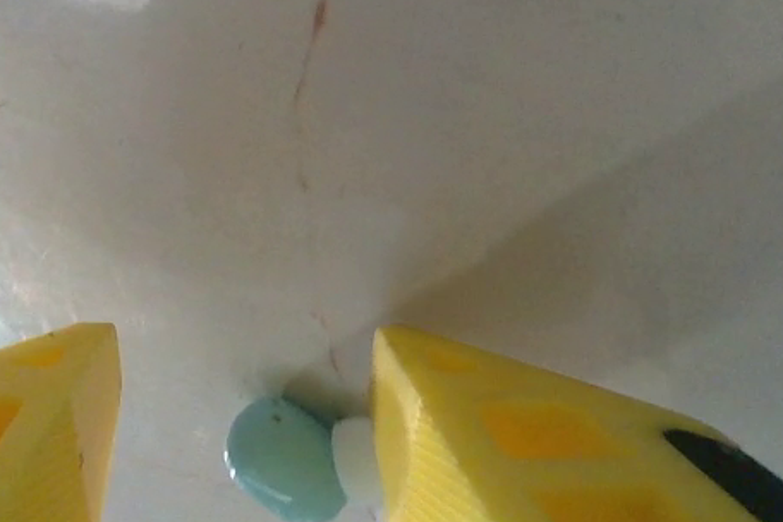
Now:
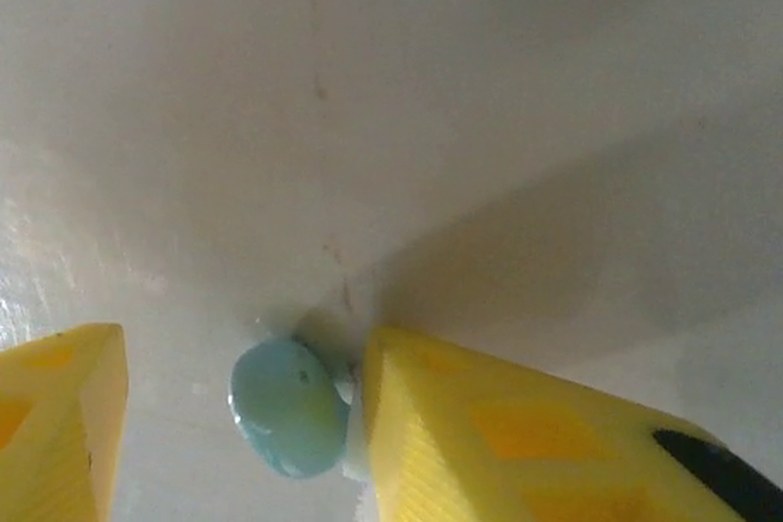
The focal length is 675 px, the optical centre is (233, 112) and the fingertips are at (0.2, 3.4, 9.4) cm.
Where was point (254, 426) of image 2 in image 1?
[251, 478]
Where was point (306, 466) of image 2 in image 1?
[303, 510]
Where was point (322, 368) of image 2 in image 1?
[314, 421]
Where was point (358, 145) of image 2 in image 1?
[338, 223]
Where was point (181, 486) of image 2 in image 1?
out of view
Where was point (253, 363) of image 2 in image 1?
[249, 420]
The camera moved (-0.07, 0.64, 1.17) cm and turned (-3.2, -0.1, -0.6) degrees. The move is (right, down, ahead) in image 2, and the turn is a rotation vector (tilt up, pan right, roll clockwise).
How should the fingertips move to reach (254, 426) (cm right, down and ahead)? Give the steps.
Match in image 1: (251, 478)
Lens distortion: small
Without the rotation = (251, 478) rotated by (3.2, 0.1, 0.6) degrees = (248, 431)
Parallax in x = 248 - 254 = -6 px, too small to triangulate
Depth by eye ≈ 9.6 cm
Right of the camera = (x - centre x) × depth / focal length = (254 - 233) × 9.6 / 675 = 0.3 cm
Down from the camera = (y - centre y) × depth / focal length = (426 - 112) × 9.6 / 675 = 4.5 cm
From the fingertips = (right, down, depth) - fingertips = (0.3, 4.5, 9.6) - (0.2, 3.4, 9.4) = (0.1, 1.1, 0.2) cm
Would the fingertips close on that exact spot? maybe
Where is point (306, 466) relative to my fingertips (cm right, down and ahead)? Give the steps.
Match in image 1: (303, 510)
Lens distortion: small
Without the rotation = (303, 510) rotated by (3.2, 0.1, 0.6) degrees = (298, 462)
Parallax in x = 298 - 306 = -8 px, too small to triangulate
Depth by eye ≈ 9.6 cm
Right of the camera = (x - centre x) × depth / focal length = (306 - 233) × 9.6 / 675 = 1.0 cm
Down from the camera = (y - centre y) × depth / focal length = (466 - 112) × 9.6 / 675 = 5.0 cm
From the fingertips = (right, down, depth) - fingertips = (1.0, 5.0, 9.6) - (0.2, 3.4, 9.4) = (0.8, 1.6, 0.2) cm
Would the fingertips close on that exact spot? maybe
